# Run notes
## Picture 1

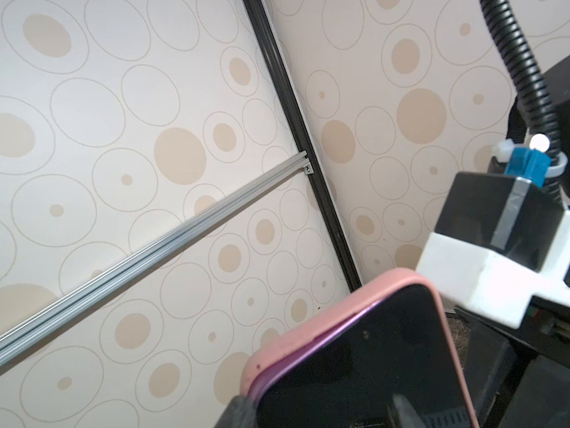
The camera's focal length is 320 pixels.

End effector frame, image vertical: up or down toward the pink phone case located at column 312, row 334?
up
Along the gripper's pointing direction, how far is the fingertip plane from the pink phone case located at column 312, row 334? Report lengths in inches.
0.5 inches
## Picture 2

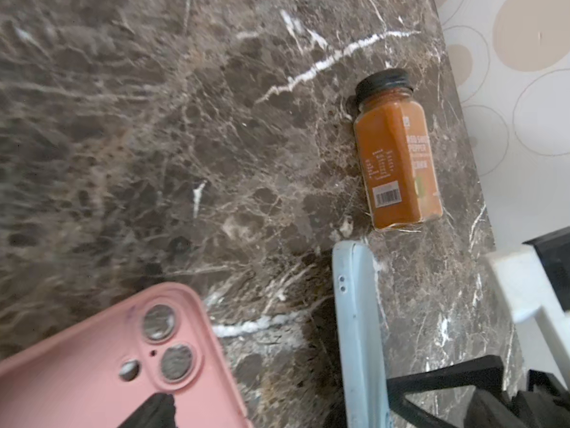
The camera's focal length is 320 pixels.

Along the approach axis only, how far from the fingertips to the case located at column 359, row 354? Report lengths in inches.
2.3 inches
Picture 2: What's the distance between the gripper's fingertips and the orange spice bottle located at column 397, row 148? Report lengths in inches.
7.0 inches
